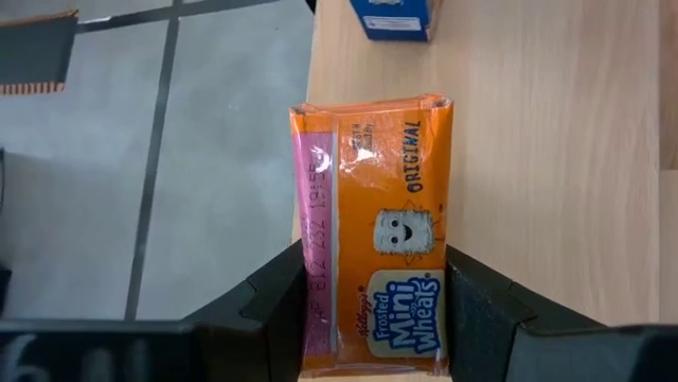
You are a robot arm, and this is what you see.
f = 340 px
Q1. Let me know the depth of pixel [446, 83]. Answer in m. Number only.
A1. 0.20

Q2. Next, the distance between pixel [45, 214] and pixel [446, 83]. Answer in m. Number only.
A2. 2.43

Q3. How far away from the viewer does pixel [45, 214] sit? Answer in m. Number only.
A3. 1.91

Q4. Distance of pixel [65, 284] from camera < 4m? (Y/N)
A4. Y

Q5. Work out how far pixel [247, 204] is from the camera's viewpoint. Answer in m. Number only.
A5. 1.44

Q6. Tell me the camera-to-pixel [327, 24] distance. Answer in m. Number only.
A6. 0.23

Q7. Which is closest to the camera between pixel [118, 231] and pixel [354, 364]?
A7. pixel [354, 364]

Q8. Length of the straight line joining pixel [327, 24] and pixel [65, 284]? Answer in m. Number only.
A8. 2.19

